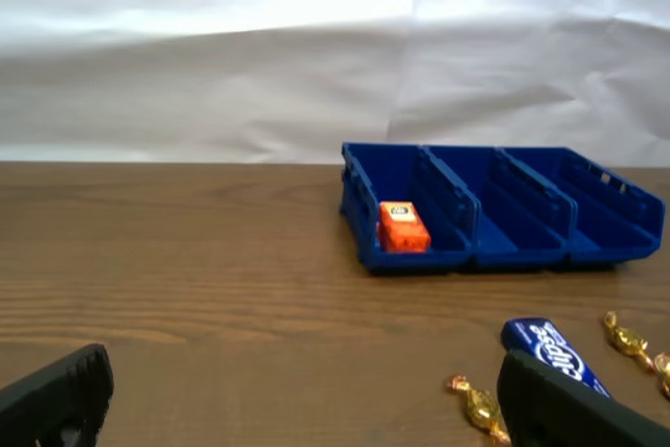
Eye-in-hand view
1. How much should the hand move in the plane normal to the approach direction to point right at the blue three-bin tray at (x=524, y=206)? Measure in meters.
0.230 meters right, 0.107 meters down
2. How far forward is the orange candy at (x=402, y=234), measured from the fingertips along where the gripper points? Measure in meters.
about 0.280 meters
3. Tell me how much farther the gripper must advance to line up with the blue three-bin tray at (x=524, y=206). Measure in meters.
about 0.351 meters
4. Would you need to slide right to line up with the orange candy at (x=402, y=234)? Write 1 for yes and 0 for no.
1
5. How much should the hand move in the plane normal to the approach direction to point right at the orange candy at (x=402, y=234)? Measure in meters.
0.085 meters right, 0.109 meters down
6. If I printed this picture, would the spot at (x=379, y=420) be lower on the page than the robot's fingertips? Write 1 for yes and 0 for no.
1
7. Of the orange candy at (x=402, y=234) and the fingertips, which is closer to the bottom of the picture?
the fingertips
